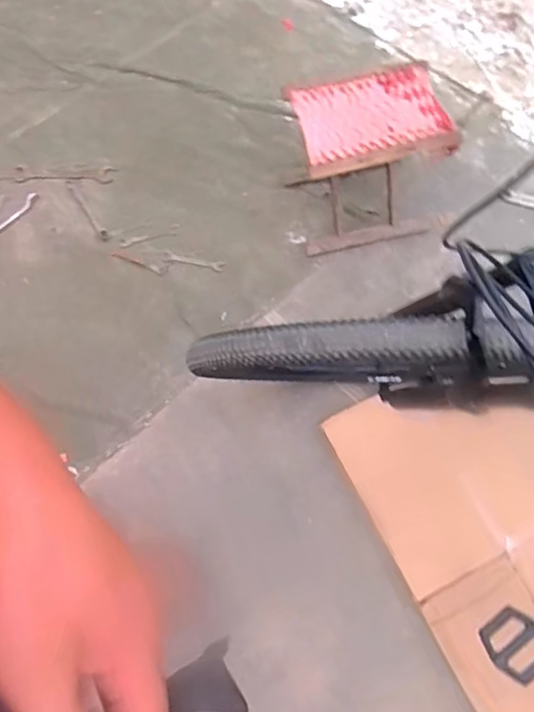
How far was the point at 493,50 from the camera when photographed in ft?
5.217

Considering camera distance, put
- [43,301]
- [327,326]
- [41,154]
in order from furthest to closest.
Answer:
[41,154]
[43,301]
[327,326]

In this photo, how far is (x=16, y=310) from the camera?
4.343 feet

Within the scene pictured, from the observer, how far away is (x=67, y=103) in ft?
5.180

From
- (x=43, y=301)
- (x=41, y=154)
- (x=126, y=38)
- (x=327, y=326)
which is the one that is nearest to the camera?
(x=327, y=326)

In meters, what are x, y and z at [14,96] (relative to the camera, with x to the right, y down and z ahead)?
(-0.699, -0.718, 1.576)

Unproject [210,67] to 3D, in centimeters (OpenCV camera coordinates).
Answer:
(-16.4, -83.2, 164.9)

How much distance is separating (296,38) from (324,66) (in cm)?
12.4

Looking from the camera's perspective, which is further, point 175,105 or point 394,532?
point 175,105

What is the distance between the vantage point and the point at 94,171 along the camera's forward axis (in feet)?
4.819

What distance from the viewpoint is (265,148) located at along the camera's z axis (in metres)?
1.470

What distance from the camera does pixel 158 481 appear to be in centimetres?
120.6

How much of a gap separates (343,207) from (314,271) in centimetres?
16.5

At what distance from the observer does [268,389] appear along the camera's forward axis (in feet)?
4.029

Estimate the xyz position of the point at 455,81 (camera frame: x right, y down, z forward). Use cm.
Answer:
(51.4, -74.5, 156.4)

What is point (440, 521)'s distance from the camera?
1.128m

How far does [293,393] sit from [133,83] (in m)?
1.017

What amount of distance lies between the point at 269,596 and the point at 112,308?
28.33 inches

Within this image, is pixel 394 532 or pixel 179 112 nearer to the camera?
pixel 394 532

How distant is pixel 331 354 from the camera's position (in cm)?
66.5

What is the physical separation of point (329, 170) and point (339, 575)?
80.0 cm

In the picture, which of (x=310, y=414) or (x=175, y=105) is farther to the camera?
(x=175, y=105)

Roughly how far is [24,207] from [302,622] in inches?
45.84
